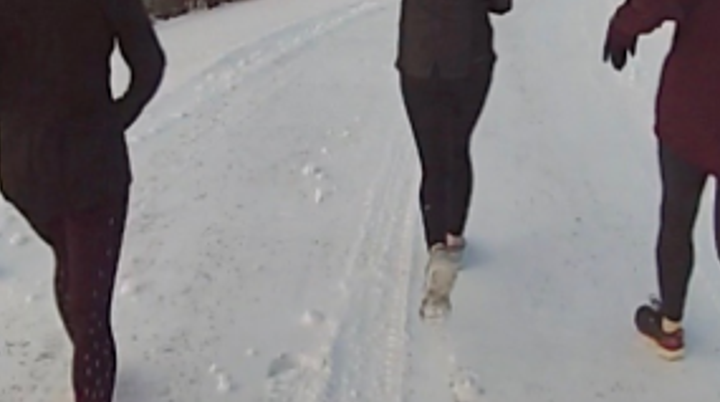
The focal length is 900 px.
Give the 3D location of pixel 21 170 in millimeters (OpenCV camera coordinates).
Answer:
(-995, -92, 2646)

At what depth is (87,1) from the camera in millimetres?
2543

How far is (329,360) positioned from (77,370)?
1193 millimetres

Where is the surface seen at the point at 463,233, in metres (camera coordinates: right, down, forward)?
(0.51, 0.16, 4.45)

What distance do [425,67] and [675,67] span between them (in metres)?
1.11

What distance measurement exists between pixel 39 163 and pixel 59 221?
21 centimetres

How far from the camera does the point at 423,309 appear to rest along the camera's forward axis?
400 cm

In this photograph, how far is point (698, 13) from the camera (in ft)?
9.32

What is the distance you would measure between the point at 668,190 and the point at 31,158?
7.16 feet

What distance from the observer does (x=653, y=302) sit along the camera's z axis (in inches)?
149

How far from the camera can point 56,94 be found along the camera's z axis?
102 inches

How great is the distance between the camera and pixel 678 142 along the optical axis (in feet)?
10.1

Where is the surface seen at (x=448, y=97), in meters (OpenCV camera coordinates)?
(0.38, -0.45, 3.85)

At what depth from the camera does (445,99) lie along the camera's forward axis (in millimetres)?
3856

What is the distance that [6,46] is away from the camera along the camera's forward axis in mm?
2560

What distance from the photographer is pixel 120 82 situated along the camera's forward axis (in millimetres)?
9902

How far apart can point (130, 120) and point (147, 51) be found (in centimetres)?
22

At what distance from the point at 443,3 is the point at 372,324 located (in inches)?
55.8
